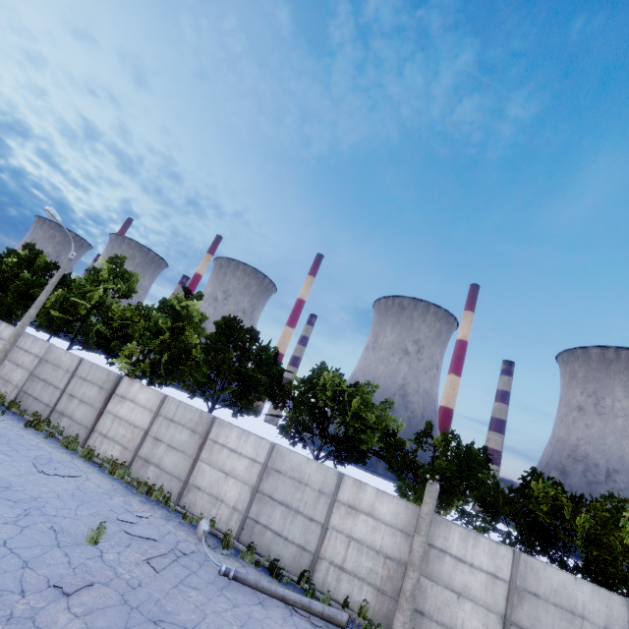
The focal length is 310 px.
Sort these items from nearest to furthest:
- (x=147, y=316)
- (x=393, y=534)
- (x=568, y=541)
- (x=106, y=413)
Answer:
(x=393, y=534), (x=568, y=541), (x=106, y=413), (x=147, y=316)

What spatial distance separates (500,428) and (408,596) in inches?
3324

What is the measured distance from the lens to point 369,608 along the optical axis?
388 inches

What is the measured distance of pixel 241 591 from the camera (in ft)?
29.8

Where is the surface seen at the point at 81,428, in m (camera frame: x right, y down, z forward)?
(-11.57, 5.63, 15.59)

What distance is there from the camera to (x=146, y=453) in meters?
14.2

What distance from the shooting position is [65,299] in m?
22.9

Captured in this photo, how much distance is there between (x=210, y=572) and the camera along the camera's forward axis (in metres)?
9.41

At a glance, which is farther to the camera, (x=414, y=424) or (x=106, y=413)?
(x=414, y=424)

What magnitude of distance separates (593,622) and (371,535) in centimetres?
635

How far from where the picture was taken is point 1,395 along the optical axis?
57.5ft

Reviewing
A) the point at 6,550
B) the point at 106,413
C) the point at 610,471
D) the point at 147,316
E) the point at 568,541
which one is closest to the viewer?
the point at 6,550

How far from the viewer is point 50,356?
58.6ft

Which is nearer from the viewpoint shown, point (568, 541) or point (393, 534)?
point (393, 534)

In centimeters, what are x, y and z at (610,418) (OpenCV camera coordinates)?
(6230, 2180, 6612)

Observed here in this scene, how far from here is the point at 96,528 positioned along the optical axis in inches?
358

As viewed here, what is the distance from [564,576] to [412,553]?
14.8 feet

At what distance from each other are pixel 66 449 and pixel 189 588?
1002 cm

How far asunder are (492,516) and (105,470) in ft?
56.0

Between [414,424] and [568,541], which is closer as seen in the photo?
[568,541]

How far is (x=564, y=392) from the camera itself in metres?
77.7

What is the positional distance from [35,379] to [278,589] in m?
17.2

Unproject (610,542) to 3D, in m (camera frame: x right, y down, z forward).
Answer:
(10.60, 8.14, 11.25)
